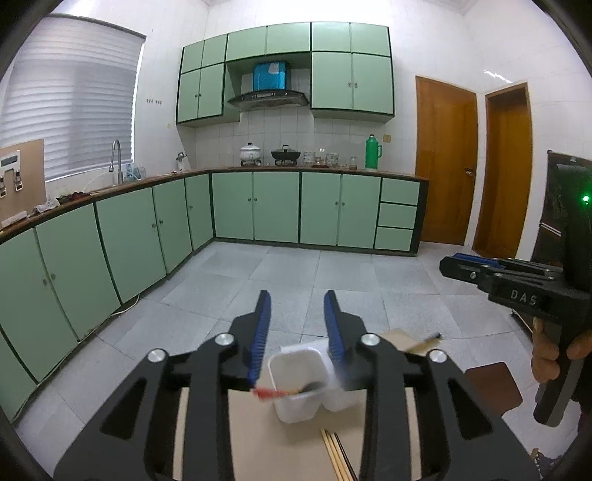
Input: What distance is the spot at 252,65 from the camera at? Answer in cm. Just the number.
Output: 192
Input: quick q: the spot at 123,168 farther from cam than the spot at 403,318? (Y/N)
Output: Y
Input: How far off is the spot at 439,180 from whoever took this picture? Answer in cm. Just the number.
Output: 226
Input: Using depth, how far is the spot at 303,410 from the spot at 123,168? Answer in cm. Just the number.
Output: 217
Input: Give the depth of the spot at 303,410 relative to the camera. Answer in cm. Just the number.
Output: 24
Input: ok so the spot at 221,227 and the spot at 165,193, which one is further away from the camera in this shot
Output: spot at 221,227
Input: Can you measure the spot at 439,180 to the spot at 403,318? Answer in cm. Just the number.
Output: 189
